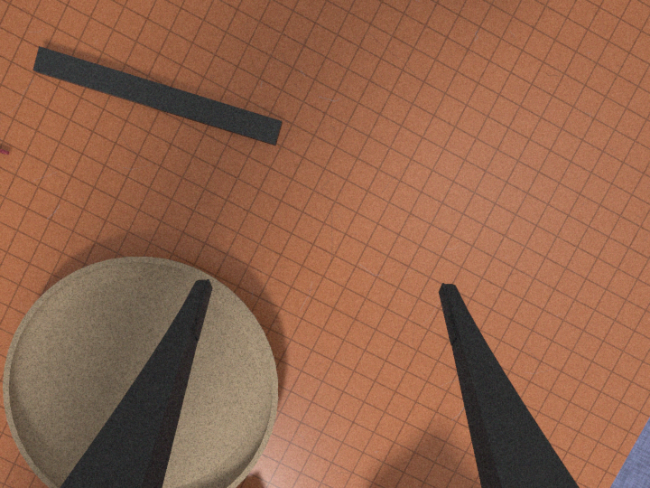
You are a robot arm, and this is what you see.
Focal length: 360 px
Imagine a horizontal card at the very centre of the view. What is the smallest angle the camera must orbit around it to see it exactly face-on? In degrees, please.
3 deg
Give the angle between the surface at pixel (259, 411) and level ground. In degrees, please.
22 deg
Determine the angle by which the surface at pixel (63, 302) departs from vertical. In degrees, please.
64 deg
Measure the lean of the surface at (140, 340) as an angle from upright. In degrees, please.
90 deg
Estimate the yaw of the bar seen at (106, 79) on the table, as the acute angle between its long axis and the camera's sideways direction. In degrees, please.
17 deg
